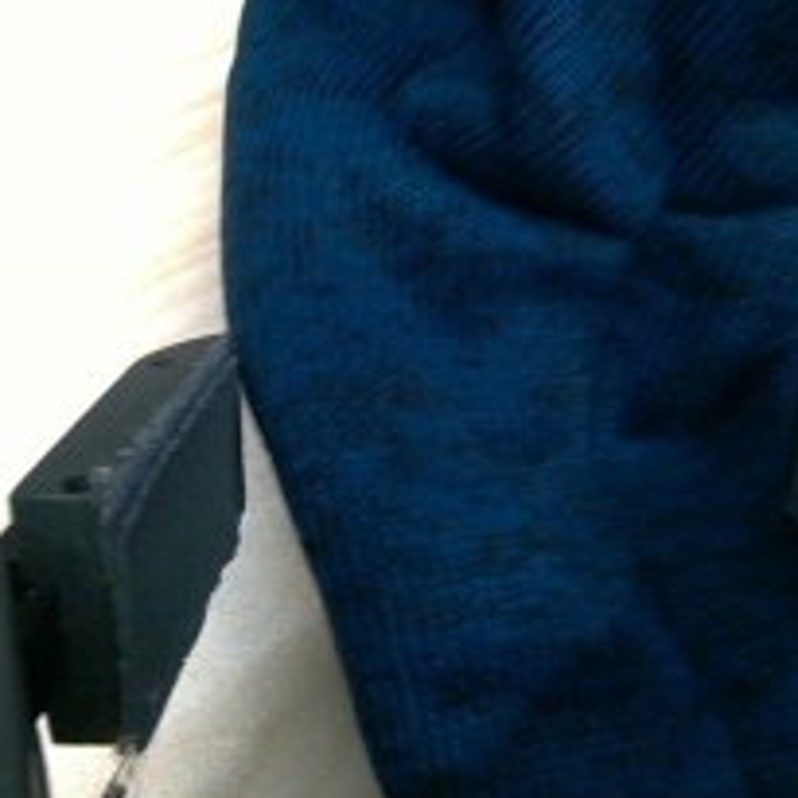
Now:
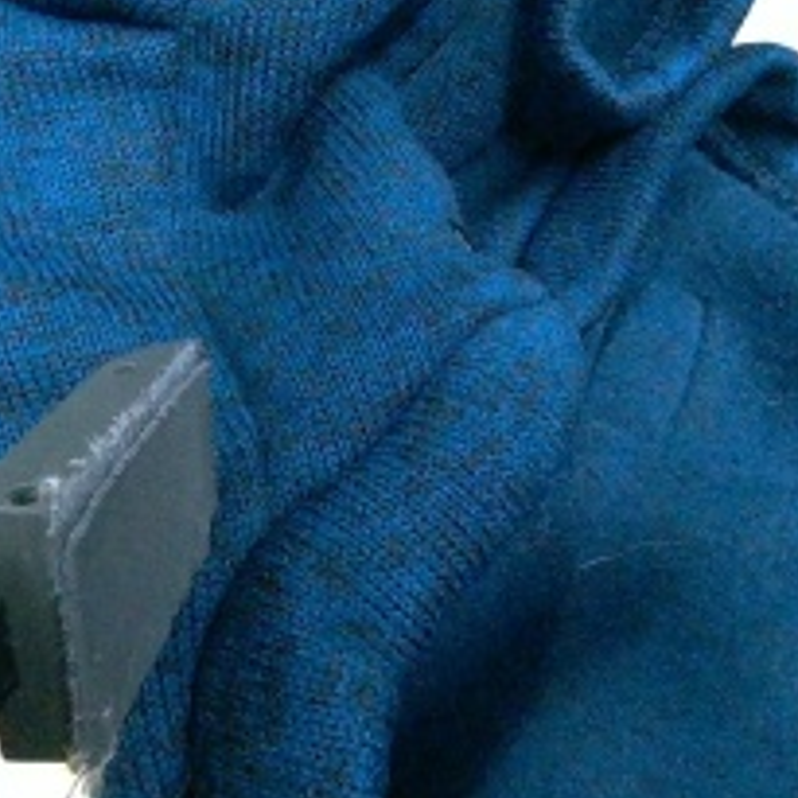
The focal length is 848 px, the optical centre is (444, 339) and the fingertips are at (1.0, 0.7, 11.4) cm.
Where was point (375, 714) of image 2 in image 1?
out of view
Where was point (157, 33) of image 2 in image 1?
[617, 241]
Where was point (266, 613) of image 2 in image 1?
out of view
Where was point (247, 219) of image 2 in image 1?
[662, 450]
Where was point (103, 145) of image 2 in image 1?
[542, 361]
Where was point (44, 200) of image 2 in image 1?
[479, 419]
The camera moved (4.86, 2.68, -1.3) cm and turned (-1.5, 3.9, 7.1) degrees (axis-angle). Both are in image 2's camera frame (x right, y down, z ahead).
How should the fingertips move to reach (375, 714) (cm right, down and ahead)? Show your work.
In image 1: out of view, so can't triangulate
Estimated depth ≈ 8.7 cm
Right of the camera = (x − centre x) × depth ÷ focal length = (375 − 444) × 8.7 ÷ 848 = -0.7 cm
Down from the camera = (y − centre y) × depth ÷ focal length = (714 − 339) × 8.7 ÷ 848 = 3.8 cm
Offset = (right, down, depth) − fingertips = (-0.7, 3.8, 8.7) − (1.0, 0.7, 11.4) = (-1.7, 3.1, -2.7) cm
Between the fingers? no
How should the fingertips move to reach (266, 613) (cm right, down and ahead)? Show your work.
In image 1: out of view, so can't triangulate
Estimated depth ≈ 9.1 cm
Right of the camera = (x − centre x) × depth ÷ focal length = (266 − 444) × 9.1 ÷ 848 = -1.9 cm
Down from the camera = (y − centre y) × depth ÷ focal length = (613 − 339) × 9.1 ÷ 848 = 2.9 cm
Offset = (right, down, depth) − fingertips = (-1.9, 2.9, 9.1) − (1.0, 0.7, 11.4) = (-2.9, 2.2, -2.3) cm
Between the fingers? maybe
